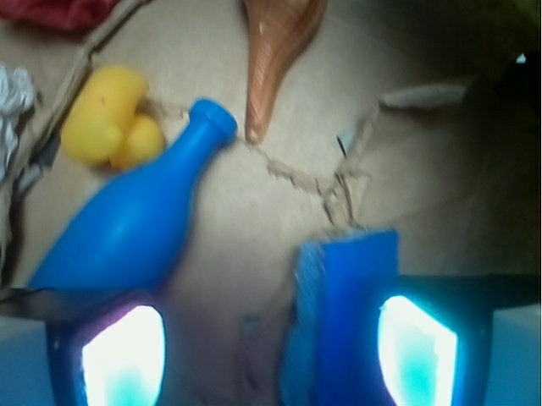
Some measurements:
Do you have the blue sponge in sight?
Answer:
Yep
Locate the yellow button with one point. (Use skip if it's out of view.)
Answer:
skip
how far point (165,125) from point (207,299)
Answer in cm.
Answer:
6.7 centimeters
Could you estimate how far the blue bottle near (135,220) is from the camera? Answer in cm. (Use skip if it's out of view.)
Answer:
7.9 centimeters
Which sits closer to the camera, point (292,317) or the yellow toy, in this frame? (Use skip if it's out of view.)
Answer:
The yellow toy
